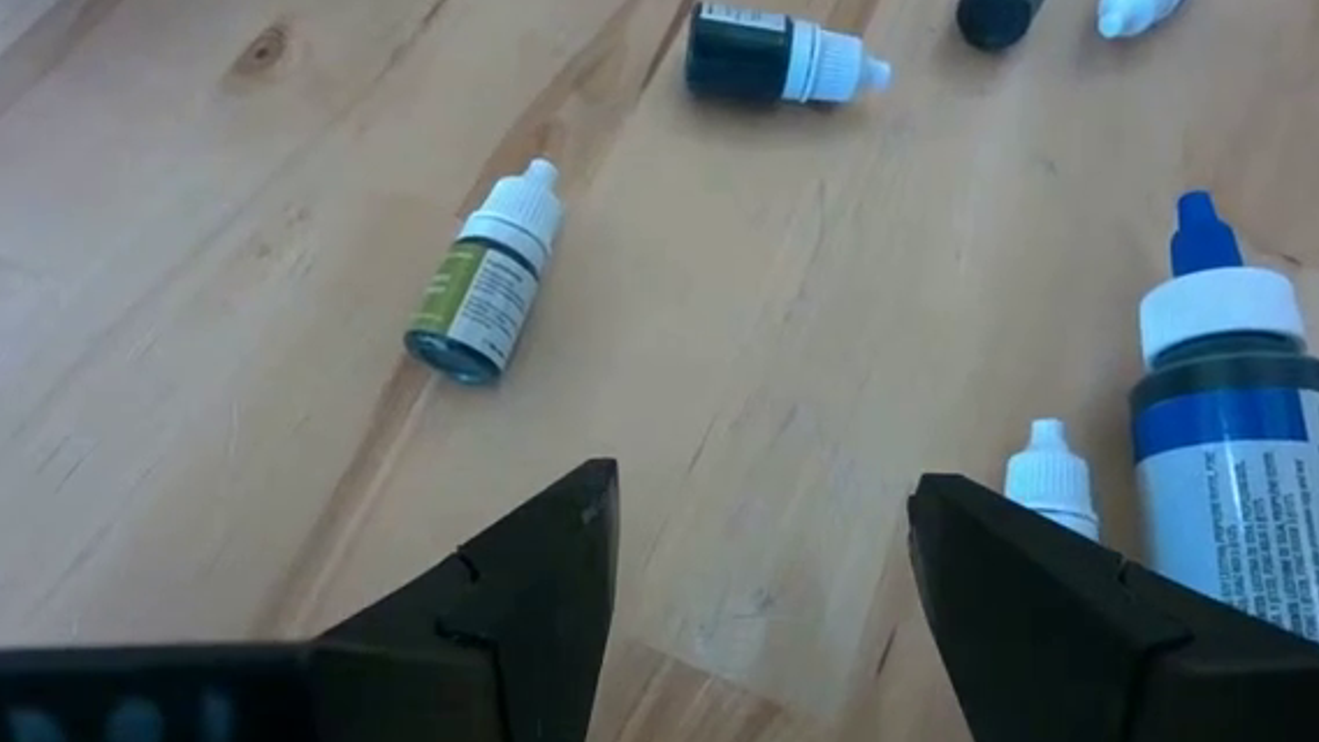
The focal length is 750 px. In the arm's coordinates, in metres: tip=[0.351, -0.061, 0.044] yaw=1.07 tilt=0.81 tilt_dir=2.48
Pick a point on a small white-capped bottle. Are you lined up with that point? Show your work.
Small white-capped bottle: at (1048, 476)
Going straight down, the gripper lands at: (723, 549)
Gap right in the picture ≈ 0.057 m
Gap up in the picture ≈ 0.011 m
Picture right, in the arm's axes = (cos(yaw), sin(yaw)) = (cos(1.07), sin(1.07)) = (0.480, 0.877)
Picture up, in the arm's axes = (-sin(yaw), cos(yaw)) = (-0.877, 0.480)
Move = gap right × picture right + gap up × picture up = 0.057 × (0.480, 0.877) + 0.011 × (-0.877, 0.480) = (0.018, 0.055) m
New position = tip + move = (0.351, -0.061) + (0.018, 0.055) = (0.369, -0.006) m
Distance to move = √(0.018² + 0.055²) = 0.058 m
Lined up (within 0.02 m)? 0.058 ≥ 0.02, so no
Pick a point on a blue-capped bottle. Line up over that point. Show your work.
Blue-capped bottle: at (1259, 522)
Going straight down, the gripper lands at: (723, 549)
Gap right in the picture ≈ 0.082 m
Gap up in the picture ≈ -0.001 m
Picture right, in the arm's axes = (cos(yaw), sin(yaw)) = (cos(1.07), sin(1.07)) = (0.480, 0.877)
Picture up, in the arm's axes = (-sin(yaw), cos(yaw)) = (-0.877, 0.480)
Move = gap right × picture right + gap up × picture up = 0.082 × (0.480, 0.877) + (-0.001) × (-0.877, 0.480) = (0.040, 0.071) m
New position = tip + move = (0.351, -0.061) + (0.040, 0.071) = (0.391, 0.010) m
Distance to move = √(0.040² + 0.071²) = 0.081 m
Lined up to begin with (within 0.02 m)? 0.081 ≥ 0.02, so no
